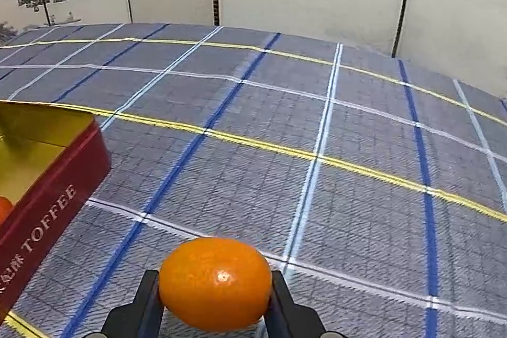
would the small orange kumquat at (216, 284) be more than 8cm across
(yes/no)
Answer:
No
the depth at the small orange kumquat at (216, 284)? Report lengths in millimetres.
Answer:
97mm
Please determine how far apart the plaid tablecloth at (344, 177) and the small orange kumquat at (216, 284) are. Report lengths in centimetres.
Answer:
19.0cm
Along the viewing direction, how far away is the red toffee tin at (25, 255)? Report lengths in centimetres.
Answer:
18.6cm
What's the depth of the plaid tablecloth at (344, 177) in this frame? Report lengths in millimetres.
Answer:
247mm
